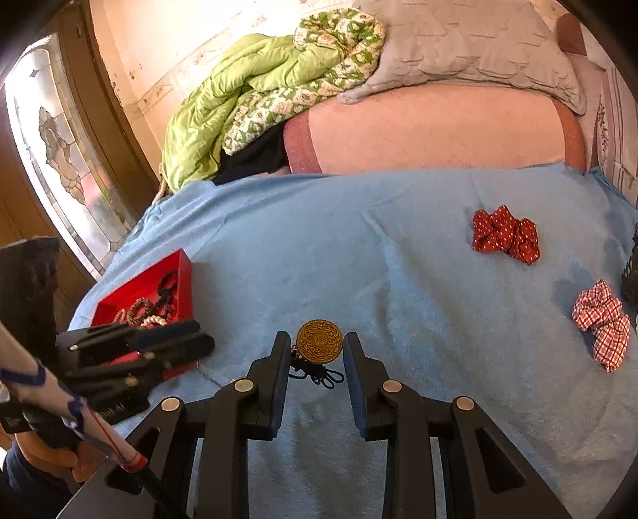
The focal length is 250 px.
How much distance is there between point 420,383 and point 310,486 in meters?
0.12

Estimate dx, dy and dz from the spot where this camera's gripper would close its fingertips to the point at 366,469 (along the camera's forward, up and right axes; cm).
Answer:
(0.1, -10.2, 3.6)

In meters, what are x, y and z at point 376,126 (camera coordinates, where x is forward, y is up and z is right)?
(0.449, 0.322, 0.134)

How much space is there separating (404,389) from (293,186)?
0.52 meters

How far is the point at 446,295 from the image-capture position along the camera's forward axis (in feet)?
0.71

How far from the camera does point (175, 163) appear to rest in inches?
24.71

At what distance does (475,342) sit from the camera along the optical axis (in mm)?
173

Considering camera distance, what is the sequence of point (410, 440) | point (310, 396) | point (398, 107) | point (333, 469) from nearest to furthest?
point (410, 440) < point (333, 469) < point (310, 396) < point (398, 107)

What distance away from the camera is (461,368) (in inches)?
6.40

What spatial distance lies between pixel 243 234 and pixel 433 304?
0.34 metres

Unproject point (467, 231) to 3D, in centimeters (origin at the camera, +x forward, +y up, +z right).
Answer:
(27.0, 5.7, 19.9)

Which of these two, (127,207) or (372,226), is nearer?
(372,226)

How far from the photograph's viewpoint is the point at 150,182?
997 mm

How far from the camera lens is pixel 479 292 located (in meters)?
0.20

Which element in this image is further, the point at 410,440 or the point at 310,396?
the point at 310,396

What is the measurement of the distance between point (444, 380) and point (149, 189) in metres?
1.39

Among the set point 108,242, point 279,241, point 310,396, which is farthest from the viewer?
point 108,242

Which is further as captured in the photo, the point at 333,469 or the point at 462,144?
the point at 462,144

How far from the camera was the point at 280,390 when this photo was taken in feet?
0.27

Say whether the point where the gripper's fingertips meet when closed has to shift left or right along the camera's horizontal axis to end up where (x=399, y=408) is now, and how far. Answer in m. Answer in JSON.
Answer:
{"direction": "right", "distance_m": 0.025}

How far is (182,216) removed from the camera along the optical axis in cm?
55.5

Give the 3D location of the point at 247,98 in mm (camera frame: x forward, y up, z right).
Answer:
(557, 516, -195)

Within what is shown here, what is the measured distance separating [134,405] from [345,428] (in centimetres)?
14.7

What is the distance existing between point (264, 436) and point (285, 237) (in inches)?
13.17

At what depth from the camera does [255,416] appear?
2.64 inches

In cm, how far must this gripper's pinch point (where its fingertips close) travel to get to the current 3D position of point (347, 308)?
12.2

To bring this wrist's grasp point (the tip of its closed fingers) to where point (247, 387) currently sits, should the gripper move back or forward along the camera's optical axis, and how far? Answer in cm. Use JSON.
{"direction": "back", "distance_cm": 5.4}
